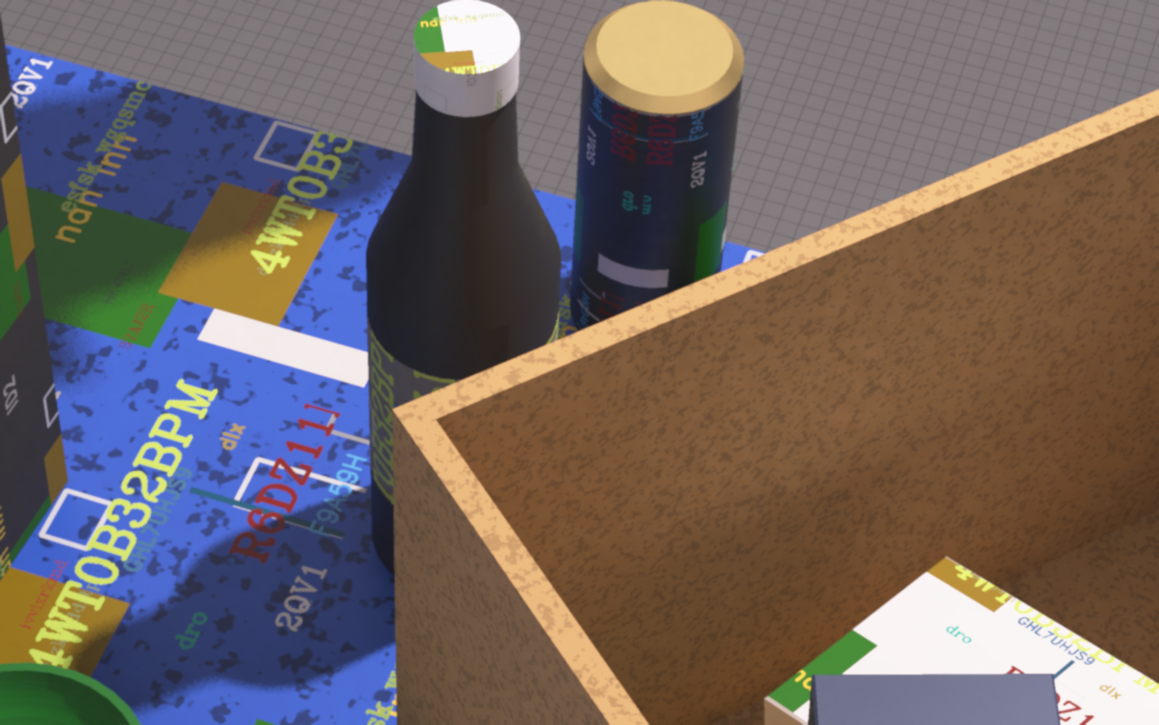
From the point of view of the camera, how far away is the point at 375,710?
3.256 feet

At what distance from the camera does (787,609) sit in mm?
963

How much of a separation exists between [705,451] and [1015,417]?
130 mm

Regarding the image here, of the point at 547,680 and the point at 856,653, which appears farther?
the point at 856,653

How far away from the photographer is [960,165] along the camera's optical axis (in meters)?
2.048

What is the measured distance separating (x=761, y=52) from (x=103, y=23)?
17.88 inches

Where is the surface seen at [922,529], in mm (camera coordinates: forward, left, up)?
(973, -109, -53)

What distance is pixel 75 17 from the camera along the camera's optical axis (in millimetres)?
2107

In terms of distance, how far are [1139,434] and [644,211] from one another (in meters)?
0.180

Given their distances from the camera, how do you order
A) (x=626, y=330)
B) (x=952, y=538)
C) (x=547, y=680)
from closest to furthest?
(x=547, y=680) < (x=626, y=330) < (x=952, y=538)

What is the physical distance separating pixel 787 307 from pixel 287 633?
0.829 feet

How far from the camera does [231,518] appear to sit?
1040mm

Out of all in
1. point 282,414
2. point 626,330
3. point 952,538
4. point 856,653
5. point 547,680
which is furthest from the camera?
point 282,414

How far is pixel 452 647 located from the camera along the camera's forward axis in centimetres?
82.3

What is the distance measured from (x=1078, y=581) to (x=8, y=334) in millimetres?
365

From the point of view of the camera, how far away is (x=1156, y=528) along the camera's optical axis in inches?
41.30

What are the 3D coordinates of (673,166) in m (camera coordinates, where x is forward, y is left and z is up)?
(1.009, -0.031, 0.065)

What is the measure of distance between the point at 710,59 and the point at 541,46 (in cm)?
111.3

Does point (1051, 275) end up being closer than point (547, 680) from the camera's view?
No

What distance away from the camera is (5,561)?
1018 mm

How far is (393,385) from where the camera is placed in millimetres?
949

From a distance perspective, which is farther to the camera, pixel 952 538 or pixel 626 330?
pixel 952 538

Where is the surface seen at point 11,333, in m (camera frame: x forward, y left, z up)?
(0.961, 0.179, 0.009)
